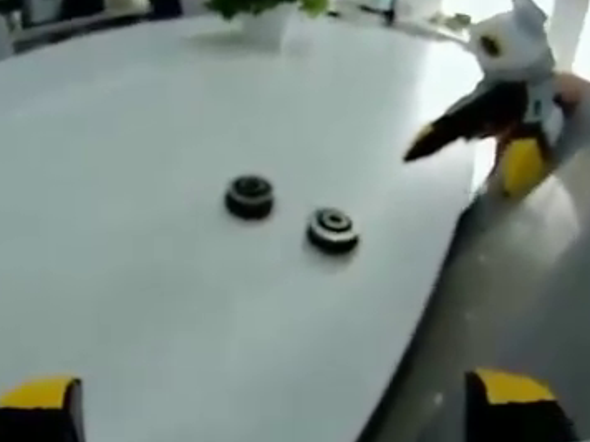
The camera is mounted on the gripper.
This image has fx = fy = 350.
Operator: Now find how far the wheels at column 249, row 196 is from the spot at pixel column 290, row 318. (Unit: inches) Just the number.
Robot: 4
Operator: Is the gap between the camera and the wheels at column 249, row 196 smaller than 6 inches? Write 1 for yes and 0 for no.
Robot: 0
Operator: Find the distance between the spot at pixel column 506, row 76 and the spot at pixel column 393, row 285. (Unit: inches) Just the number.
Robot: 9
Operator: Is the spot at pixel column 108, row 353 more than 4 inches from where the picture was taken? Write 1 for yes and 0 for no.
Robot: 1
